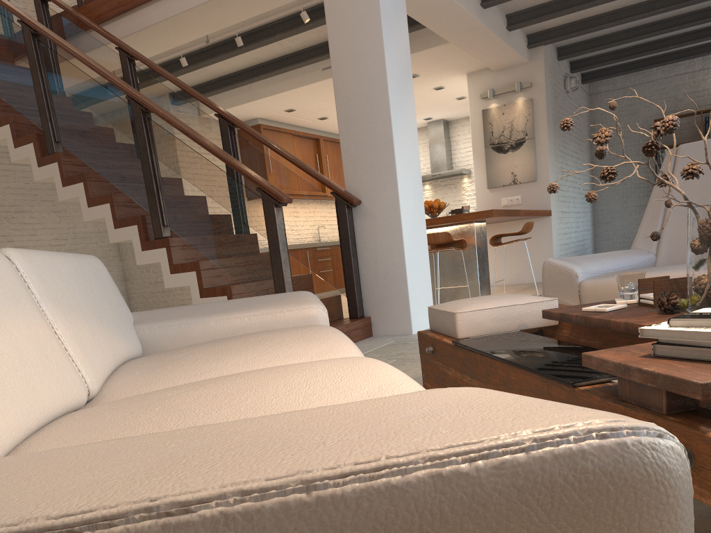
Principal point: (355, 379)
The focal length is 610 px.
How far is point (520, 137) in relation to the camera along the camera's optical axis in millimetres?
7829

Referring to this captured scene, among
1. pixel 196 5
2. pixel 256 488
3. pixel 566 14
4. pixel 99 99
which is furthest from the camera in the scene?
pixel 566 14

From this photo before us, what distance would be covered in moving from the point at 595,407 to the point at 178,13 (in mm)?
5541

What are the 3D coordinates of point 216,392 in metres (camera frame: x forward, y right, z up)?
(1.07, -0.25, -0.02)

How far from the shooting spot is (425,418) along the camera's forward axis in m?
0.48

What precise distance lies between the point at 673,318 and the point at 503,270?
24.7 feet

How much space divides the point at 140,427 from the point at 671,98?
1129cm

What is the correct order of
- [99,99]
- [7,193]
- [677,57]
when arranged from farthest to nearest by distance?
[677,57] > [7,193] > [99,99]

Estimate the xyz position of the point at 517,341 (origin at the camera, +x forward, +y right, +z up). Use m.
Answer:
(1.92, 0.51, 0.12)

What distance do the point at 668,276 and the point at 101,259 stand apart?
8.68 metres

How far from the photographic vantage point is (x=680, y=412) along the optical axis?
1073 mm

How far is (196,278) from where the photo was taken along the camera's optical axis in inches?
167

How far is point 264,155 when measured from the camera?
15.9 ft

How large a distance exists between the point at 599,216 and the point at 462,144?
9.02 ft

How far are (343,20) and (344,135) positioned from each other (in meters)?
0.77

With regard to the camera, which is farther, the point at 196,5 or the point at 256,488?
the point at 196,5

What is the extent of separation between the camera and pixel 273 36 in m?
6.15

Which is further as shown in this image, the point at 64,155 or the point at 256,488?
the point at 64,155

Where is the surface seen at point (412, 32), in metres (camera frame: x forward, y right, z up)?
(6.88, 0.64, 3.95)

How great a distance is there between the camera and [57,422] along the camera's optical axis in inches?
44.7

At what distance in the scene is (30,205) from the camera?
805 cm

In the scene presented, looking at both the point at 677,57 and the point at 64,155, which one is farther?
the point at 677,57

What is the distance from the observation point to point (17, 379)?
3.45 ft
